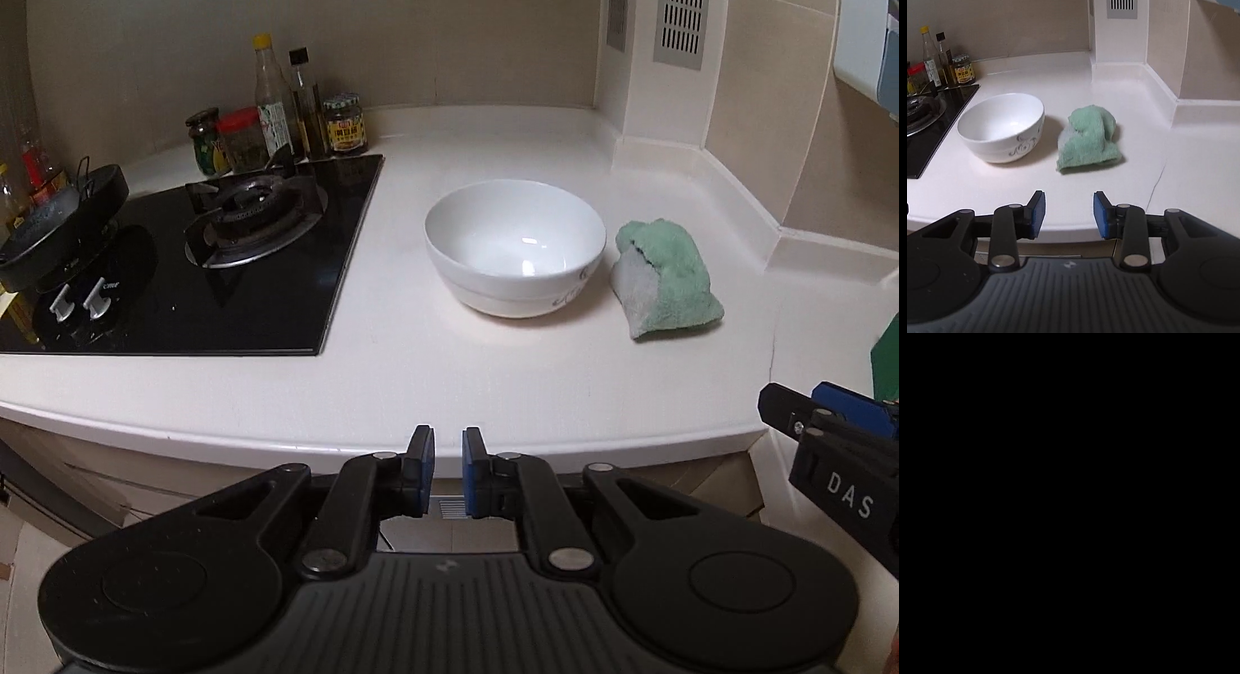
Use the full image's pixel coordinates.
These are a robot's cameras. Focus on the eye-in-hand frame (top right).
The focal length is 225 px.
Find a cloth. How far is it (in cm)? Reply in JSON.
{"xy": [1091, 139], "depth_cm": 36.7}
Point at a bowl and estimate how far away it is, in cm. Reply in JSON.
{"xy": [1001, 126], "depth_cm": 46.2}
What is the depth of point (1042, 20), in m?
0.658
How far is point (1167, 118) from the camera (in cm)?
45.7
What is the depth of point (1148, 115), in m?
0.486
